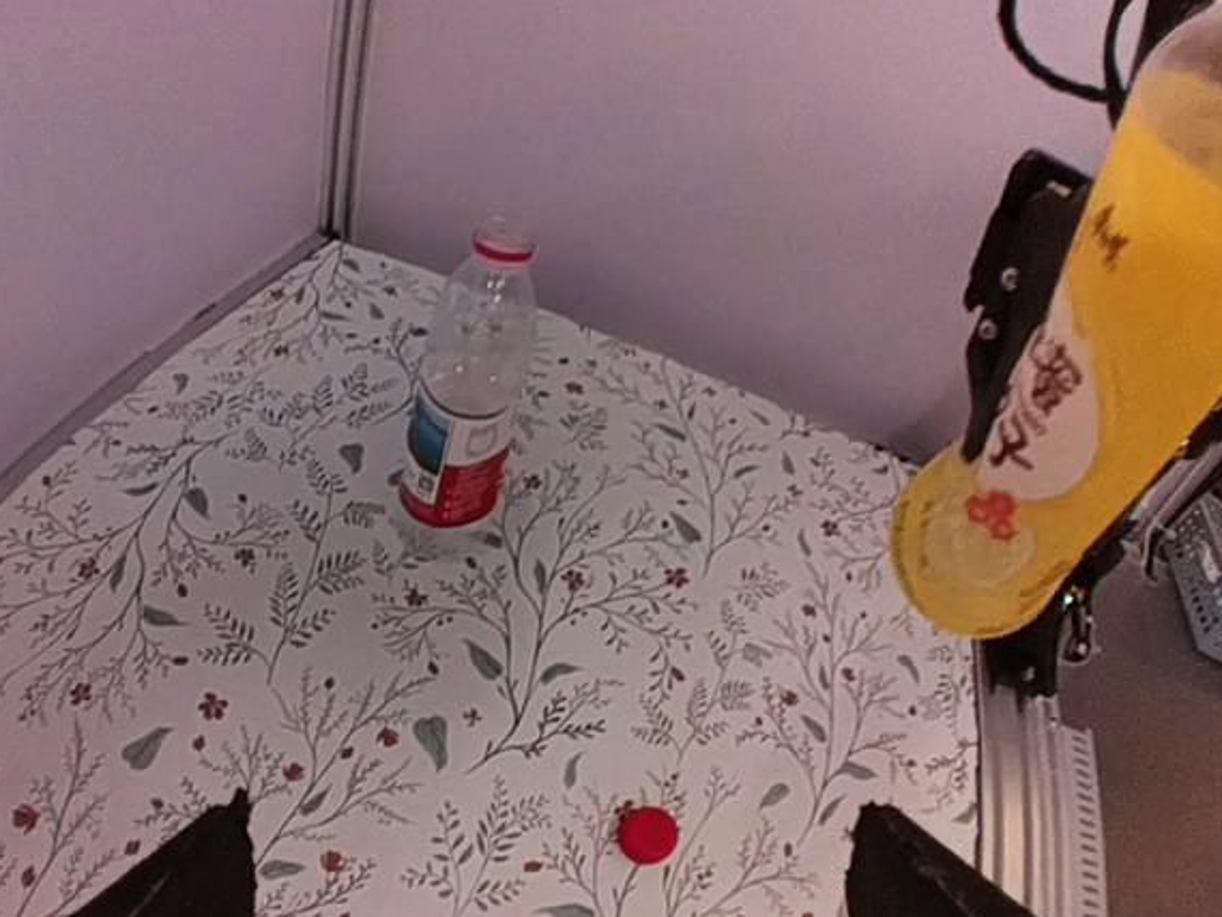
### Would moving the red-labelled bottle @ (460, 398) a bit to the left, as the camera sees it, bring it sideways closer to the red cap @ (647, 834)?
No.

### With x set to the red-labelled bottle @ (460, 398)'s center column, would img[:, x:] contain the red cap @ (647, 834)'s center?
Yes.

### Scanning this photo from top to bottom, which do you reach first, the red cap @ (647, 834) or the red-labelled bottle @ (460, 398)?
The red-labelled bottle.

